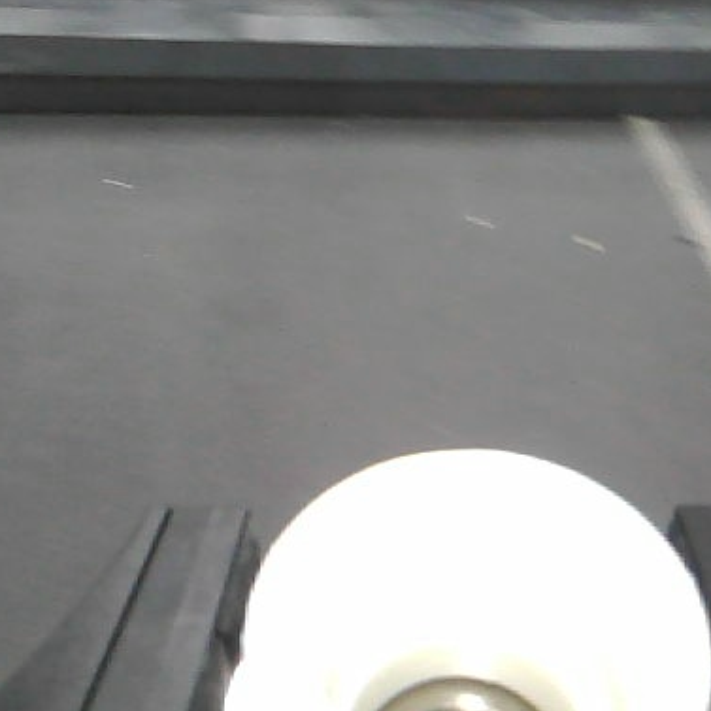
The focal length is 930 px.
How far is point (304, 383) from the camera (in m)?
0.647
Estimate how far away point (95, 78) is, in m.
0.858
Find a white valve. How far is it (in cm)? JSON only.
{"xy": [474, 623], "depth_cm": 11.6}
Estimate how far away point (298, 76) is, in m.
0.892
